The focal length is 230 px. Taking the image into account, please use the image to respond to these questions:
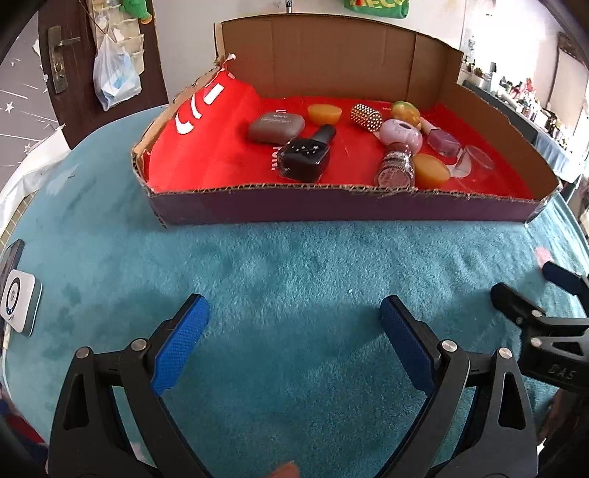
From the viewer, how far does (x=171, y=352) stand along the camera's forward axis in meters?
0.069

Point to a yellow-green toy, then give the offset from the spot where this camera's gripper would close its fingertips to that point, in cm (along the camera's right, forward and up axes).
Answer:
[405, 110], offset (13.5, 8.6, 18.3)

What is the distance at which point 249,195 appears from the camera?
0.112 meters

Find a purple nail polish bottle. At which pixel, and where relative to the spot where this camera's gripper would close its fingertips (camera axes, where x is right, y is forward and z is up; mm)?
[443, 141], offset (171, 68, 140)

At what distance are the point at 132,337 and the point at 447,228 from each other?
223 millimetres

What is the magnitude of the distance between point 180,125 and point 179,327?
15.1cm

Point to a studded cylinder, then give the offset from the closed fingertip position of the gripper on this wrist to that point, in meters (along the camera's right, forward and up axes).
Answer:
(365, 117), offset (0.080, 0.084, 0.163)

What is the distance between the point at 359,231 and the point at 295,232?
1.62 inches

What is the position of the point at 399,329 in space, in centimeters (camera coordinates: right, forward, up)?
(4.7, 8.4, -4.1)

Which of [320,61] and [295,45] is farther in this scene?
[320,61]

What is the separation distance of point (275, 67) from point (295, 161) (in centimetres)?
21.6

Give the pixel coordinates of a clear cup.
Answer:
(473, 160)

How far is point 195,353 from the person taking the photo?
9.5 cm

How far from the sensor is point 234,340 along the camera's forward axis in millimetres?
101

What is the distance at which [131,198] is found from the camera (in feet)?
0.548

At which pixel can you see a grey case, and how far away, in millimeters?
(276, 127), 192 millimeters

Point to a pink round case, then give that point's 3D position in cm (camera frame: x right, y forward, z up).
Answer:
(400, 132), at (10.2, 18.1, 9.6)

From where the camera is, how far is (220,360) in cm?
9.4

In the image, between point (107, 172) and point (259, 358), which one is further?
point (107, 172)

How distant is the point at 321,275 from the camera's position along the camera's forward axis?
0.406 feet

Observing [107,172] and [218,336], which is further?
[107,172]

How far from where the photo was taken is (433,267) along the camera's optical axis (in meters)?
0.125

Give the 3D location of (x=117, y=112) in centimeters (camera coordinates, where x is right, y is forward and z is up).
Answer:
(-69.3, 60.3, 48.7)
